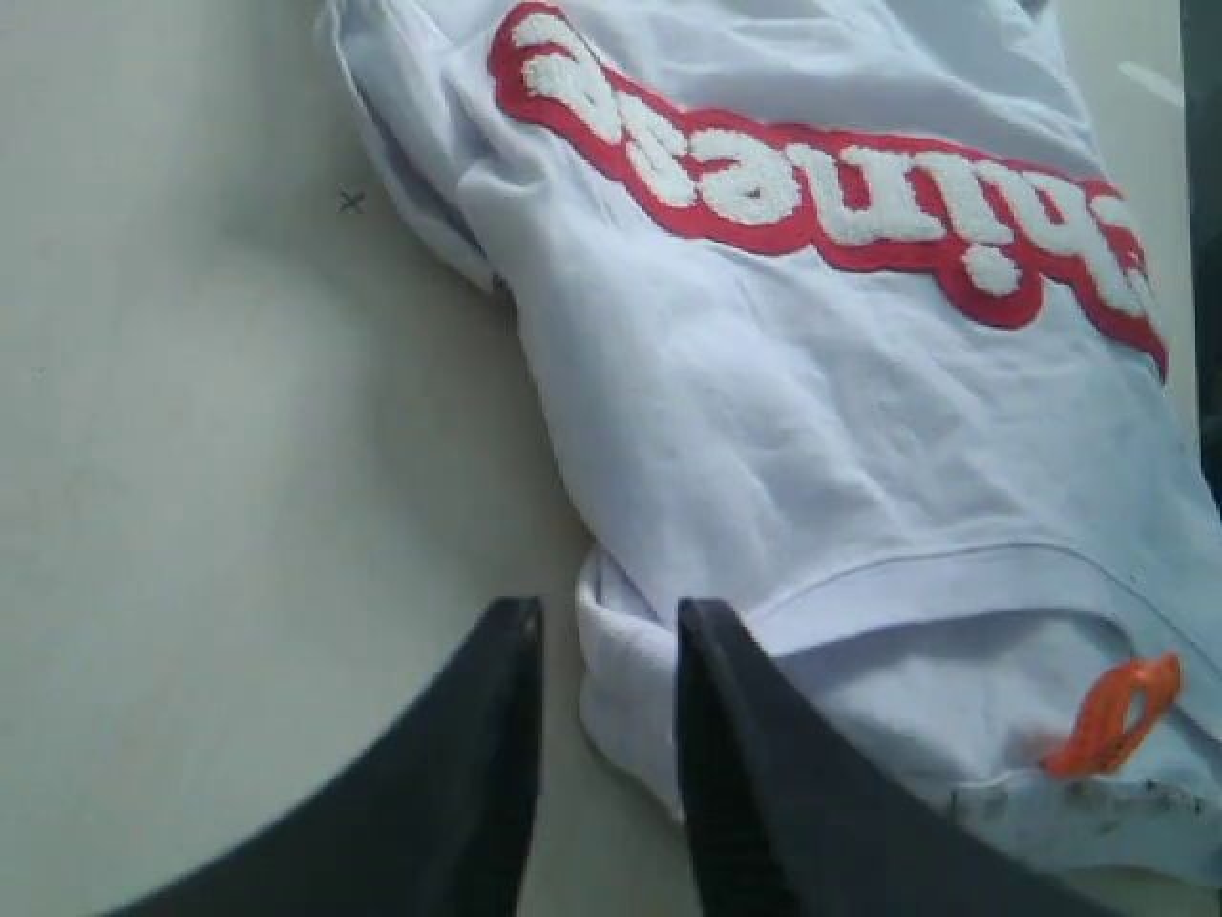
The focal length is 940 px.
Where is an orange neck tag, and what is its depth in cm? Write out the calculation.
Location: (1100, 744)
Edge pixels: (1067, 776), (1162, 657)
Apparent size = √((1162 − 1067)² + (776 − 657)²) = 152 px
True size ≈ 3.6 cm
Depth = focal length × true size ÷ apparent size = 940 × 3.6 ÷ 152 = 22.3 cm
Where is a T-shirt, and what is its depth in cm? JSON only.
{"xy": [816, 253], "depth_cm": 29.9}
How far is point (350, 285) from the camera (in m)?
0.263
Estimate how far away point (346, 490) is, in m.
0.234
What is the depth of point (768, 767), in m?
0.081
